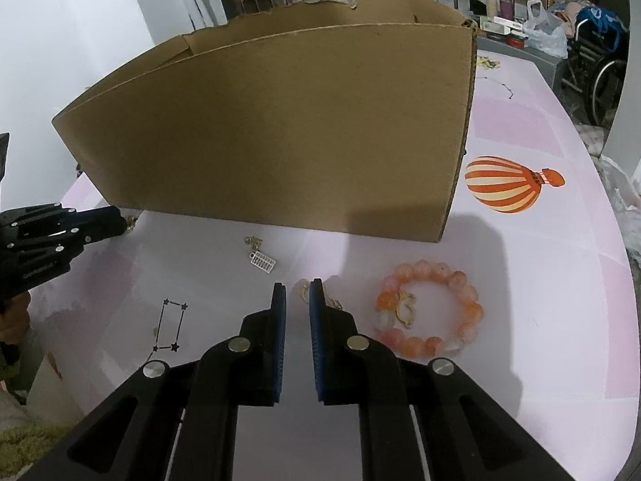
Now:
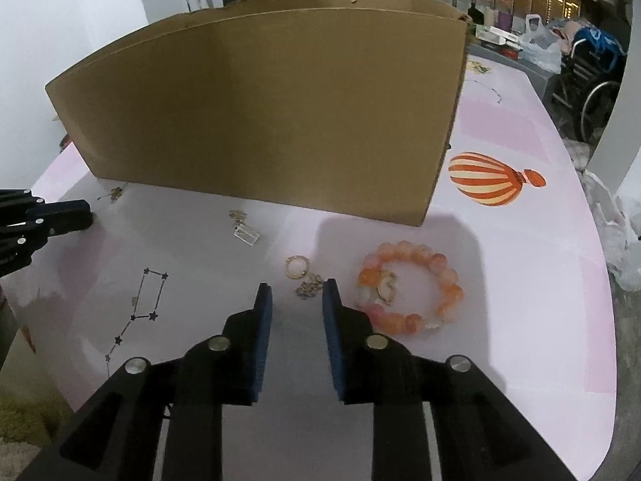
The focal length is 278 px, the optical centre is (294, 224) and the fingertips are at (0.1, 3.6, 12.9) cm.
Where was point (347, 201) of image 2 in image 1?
[362, 221]
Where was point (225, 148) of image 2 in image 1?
[235, 175]
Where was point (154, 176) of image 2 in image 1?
[168, 204]
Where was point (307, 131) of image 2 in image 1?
[316, 155]
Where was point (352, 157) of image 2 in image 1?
[363, 179]
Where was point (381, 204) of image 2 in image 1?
[396, 223]
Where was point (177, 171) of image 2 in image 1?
[190, 199]
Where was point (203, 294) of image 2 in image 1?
[222, 323]
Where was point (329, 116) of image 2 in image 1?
[337, 138]
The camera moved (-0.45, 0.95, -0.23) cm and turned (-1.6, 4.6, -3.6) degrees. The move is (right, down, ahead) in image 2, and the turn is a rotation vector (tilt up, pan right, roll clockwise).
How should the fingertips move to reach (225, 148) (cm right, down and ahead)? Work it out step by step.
Match in image 1: (235, 175)
Lens distortion: too large to triangulate
Depth by eye ≈ 14.7 cm
Right of the camera ≈ -3.8 cm
Down from the camera ≈ -4.2 cm
Offset = (right, down, depth) - fingertips = (-3.8, -4.2, 14.7) - (0.1, 3.6, 12.9) = (-3.9, -7.8, 1.8) cm
Between the fingers? no
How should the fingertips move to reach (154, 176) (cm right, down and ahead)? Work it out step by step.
Match in image 1: (168, 204)
Lens distortion: too large to triangulate
Depth by eye ≈ 19.4 cm
Right of the camera ≈ -10.8 cm
Down from the camera ≈ -3.7 cm
Offset = (right, down, depth) - fingertips = (-10.8, -3.7, 19.4) - (0.1, 3.6, 12.9) = (-10.9, -7.3, 6.5) cm
Between the fingers? no
